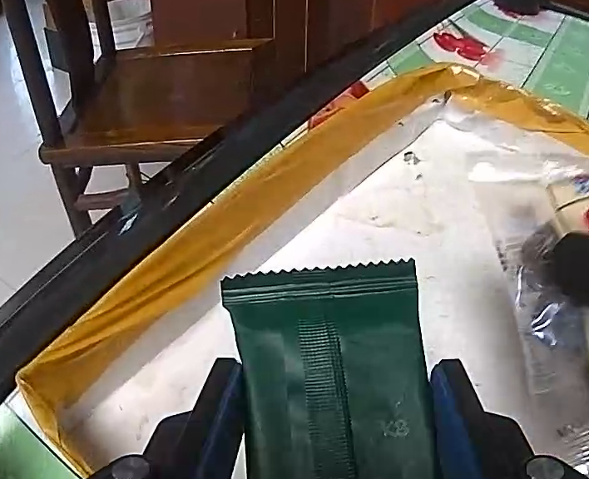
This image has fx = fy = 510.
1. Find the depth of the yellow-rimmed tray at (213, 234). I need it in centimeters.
About 19.9 cm.
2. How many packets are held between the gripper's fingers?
Just one
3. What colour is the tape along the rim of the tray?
The tape is a yellow-orange colour.
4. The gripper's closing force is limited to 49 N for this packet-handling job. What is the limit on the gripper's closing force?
The closing force is limited to 49 N.
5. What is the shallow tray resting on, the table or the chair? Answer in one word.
Table
